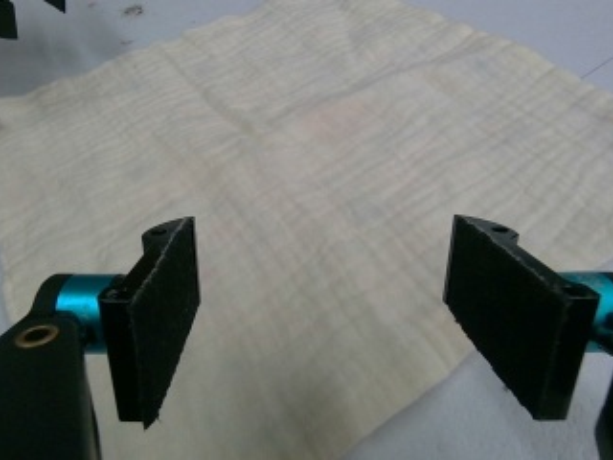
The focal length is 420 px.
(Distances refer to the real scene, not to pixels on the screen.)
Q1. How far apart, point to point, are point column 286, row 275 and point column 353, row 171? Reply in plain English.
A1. Just about 64 millimeters.

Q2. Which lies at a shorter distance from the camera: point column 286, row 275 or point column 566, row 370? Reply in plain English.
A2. Point column 566, row 370 is closer to the camera.

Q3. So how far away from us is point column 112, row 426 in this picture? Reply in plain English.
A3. Approximately 137 millimeters.

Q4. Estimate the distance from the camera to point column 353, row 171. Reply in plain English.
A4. Roughly 201 millimeters from the viewpoint.

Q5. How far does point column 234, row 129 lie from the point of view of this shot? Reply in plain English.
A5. I'd say 230 millimeters.

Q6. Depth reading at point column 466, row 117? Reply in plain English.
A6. It's about 216 millimeters away.

